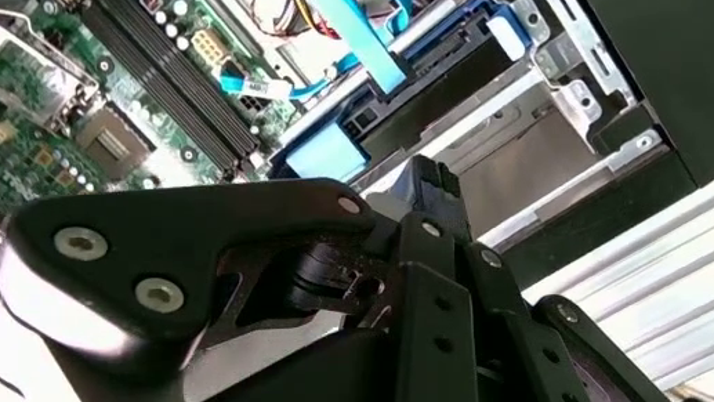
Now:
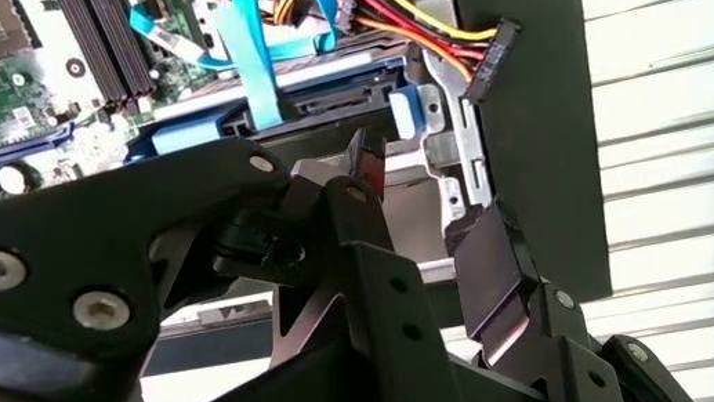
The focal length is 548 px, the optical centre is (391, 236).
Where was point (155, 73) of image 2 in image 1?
[255, 129]
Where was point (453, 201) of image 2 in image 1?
[585, 102]
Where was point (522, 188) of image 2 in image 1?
[655, 54]
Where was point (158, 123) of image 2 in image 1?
[284, 149]
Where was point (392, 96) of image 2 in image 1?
[491, 23]
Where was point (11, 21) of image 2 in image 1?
[127, 137]
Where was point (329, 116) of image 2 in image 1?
[436, 73]
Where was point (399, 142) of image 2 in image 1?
[512, 68]
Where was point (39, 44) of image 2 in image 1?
[154, 147]
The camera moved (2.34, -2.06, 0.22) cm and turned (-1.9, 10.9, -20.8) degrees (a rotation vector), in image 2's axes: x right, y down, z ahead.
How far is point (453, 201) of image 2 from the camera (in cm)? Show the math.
Match in image 1: (585, 102)
Lens distortion: small
Without the rotation = (585, 102) rotated by (1.9, -10.9, 20.8) degrees = (513, 147)
Disparity in x = 513 − 453 = 60 px
Pixels from centre = 513 − 391 = 122 px
Depth = (focal length × move right − pixels from centre × move ahead) ÷ disparity = (548 × 2.34 − 122 × 0.22) ÷ 60 = (1282.32 − 26.84) ÷ 60 = 1255.48 ÷ 60 = 20.9 cm
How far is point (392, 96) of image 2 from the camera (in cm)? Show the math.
Match in image 1: (491, 23)
Lens distortion: small
Without the rotation = (491, 23) rotated by (1.9, -10.9, 20.8) degrees = (459, 39)
Disparity in x = 459 − 392 = 67 px
Pixels from centre = 459 − 391 = 68 px
Depth = (focal length × move right − pixels from centre × move ahead) ÷ disparity = (548 × 2.34 − 68 × 0.22) ÷ 67 = (1282.32 − 14.96) ÷ 67 = 1267.36 ÷ 67 = 18.9 cm
